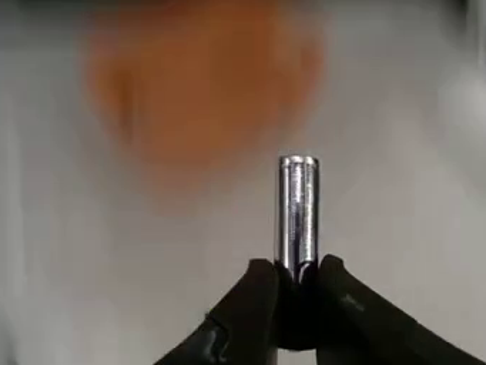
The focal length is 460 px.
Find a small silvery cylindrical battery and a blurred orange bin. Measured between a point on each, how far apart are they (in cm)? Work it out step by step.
Small silvery cylindrical battery: pixel (297, 214), depth: about 10.0 cm
Blurred orange bin: pixel (203, 64), depth: about 35.0 cm
Offset in the image plane: about 11.5 cm
Depth offset = 35.0 - 10.0 = 25.0 cm
Straight-line distance = sqrt(offset in the image plane^2 + depth offset^2) = sqrt(11.5^2 + 25.0^2) = 27.5 cm
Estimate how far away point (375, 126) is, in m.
0.35
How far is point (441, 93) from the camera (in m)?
0.38
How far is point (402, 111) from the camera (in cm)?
36.2
